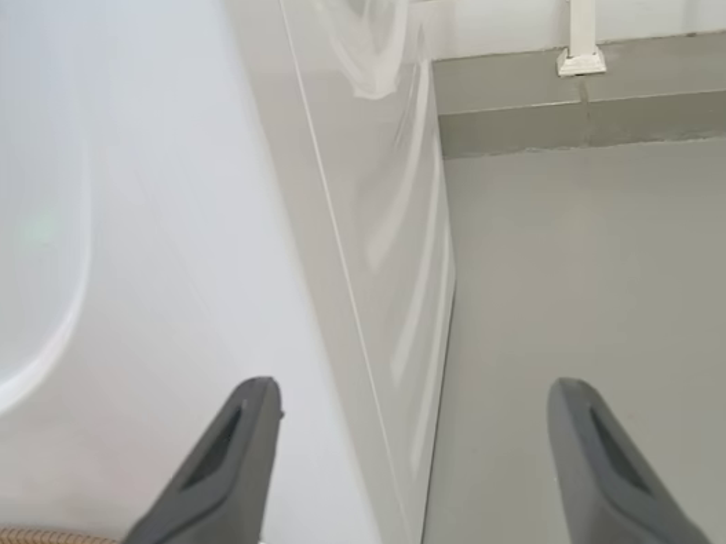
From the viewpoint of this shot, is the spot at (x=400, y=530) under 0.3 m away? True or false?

false

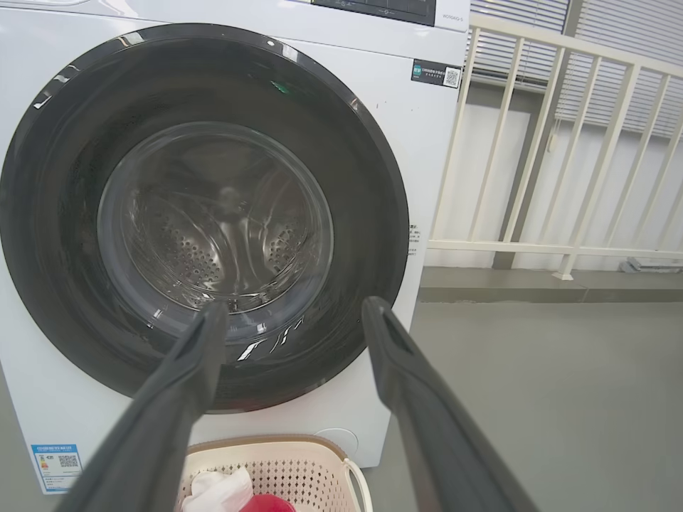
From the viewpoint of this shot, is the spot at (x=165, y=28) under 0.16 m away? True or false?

false

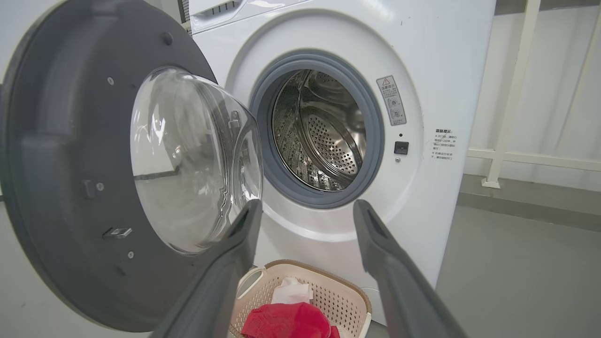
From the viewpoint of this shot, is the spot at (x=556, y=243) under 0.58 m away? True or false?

false

